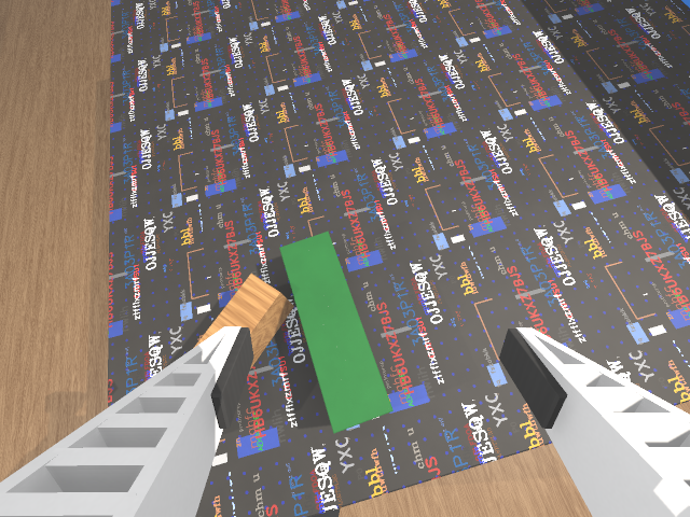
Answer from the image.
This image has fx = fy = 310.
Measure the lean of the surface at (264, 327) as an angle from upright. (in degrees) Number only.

0

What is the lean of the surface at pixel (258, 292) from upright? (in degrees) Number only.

90

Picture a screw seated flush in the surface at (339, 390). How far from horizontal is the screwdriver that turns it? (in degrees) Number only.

90

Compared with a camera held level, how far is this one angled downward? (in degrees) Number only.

69

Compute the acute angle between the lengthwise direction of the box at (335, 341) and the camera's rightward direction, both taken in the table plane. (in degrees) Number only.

71

